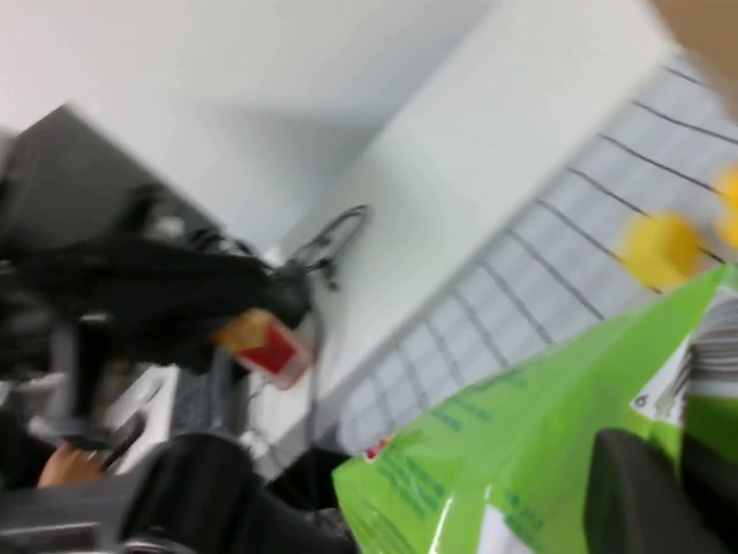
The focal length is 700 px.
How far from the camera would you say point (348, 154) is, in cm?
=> Roughly 129.9 cm.
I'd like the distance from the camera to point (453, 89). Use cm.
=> Roughly 107.1 cm.
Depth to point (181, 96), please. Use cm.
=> Roughly 120.0 cm.
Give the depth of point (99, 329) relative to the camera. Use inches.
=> Roughly 12.8 in.
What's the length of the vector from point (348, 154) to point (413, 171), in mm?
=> Roughly 339 mm.
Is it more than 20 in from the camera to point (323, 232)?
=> Yep.
